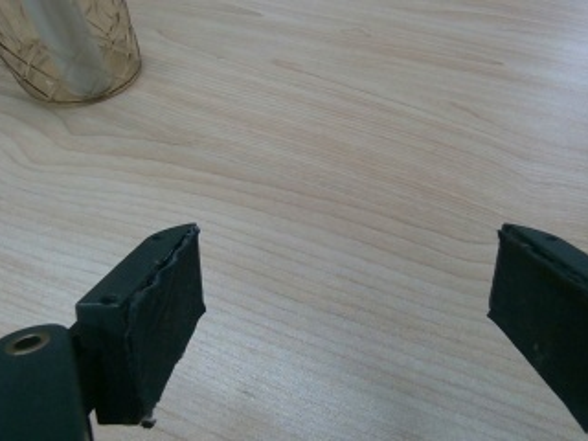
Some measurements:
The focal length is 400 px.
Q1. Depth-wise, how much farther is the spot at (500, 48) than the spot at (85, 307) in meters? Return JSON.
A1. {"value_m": 0.206}

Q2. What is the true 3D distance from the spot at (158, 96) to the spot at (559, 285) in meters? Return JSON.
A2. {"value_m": 0.229}

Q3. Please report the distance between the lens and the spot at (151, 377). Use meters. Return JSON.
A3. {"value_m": 0.072}

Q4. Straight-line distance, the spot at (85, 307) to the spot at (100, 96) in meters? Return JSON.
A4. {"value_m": 0.207}

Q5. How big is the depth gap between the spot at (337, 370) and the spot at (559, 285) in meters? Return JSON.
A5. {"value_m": 0.072}

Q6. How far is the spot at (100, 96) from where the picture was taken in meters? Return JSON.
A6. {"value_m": 0.236}

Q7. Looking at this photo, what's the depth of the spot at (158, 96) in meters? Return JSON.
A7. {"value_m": 0.240}

